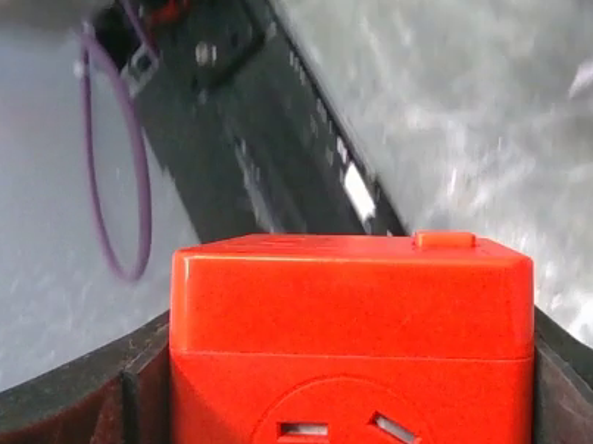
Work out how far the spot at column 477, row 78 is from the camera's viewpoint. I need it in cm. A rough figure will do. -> I'd say 30 centimetres.
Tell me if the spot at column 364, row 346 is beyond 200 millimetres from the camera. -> no
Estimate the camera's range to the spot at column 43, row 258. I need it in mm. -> Approximately 530 millimetres.
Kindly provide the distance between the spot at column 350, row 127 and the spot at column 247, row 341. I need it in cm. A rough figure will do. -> approx 27 centimetres
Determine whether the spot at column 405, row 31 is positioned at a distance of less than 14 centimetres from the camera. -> no
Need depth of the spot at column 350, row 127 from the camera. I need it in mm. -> About 350 millimetres.
